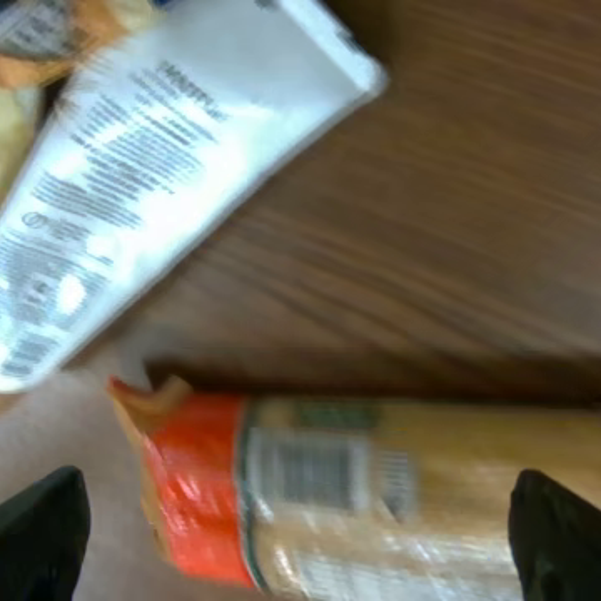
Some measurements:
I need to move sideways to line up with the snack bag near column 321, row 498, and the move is 0.8 centimeters right.
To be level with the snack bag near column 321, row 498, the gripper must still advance 6.4 centimeters.
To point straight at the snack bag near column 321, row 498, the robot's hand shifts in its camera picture down.
